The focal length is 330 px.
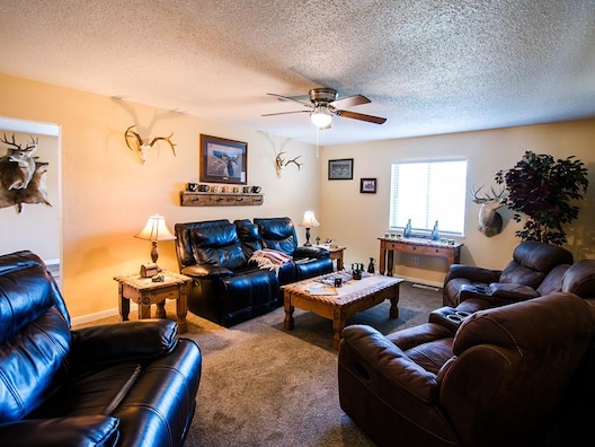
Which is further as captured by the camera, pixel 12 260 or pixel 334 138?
pixel 334 138

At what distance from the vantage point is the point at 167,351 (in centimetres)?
187

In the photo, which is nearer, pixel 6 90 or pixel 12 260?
pixel 12 260

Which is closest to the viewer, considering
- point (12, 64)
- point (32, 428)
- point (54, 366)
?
point (32, 428)

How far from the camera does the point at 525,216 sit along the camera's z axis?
4.38 meters

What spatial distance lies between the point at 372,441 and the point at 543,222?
332 cm

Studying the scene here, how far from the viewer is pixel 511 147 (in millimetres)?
4501

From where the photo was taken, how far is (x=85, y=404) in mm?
1529

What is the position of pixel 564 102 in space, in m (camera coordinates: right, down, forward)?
(2.68, -1.22, 3.24)

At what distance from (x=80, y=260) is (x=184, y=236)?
1.06 metres

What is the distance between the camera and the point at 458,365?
1.36 metres

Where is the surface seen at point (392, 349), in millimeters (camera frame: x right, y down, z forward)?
(514, 673, 1782)

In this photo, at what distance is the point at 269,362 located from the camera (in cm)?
279

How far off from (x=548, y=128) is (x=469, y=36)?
3.11 meters

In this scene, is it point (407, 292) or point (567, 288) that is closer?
point (567, 288)

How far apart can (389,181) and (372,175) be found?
351 millimetres

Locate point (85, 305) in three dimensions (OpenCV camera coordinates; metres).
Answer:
(-2.26, 0.87, 3.65)

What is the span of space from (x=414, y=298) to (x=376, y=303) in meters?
1.33

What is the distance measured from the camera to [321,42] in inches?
84.8

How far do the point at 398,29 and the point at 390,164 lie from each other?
3.91 metres

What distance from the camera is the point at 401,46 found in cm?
218

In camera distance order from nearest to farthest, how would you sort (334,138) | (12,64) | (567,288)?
1. (567,288)
2. (12,64)
3. (334,138)

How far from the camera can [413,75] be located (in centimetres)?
269
